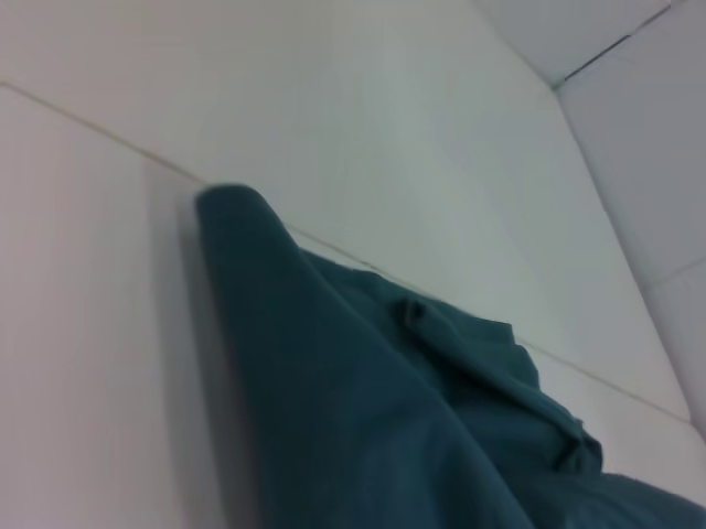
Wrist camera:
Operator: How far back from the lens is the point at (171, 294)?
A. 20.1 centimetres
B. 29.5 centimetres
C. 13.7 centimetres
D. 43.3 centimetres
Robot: B.
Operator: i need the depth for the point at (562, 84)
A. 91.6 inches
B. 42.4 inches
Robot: B.
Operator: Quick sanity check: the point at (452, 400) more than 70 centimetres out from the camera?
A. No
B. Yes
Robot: A.
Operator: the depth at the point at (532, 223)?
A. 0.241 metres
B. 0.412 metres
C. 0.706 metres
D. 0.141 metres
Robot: C.
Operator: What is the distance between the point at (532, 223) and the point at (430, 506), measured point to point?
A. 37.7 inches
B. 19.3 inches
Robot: B.
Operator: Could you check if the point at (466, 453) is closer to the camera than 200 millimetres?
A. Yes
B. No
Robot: B.
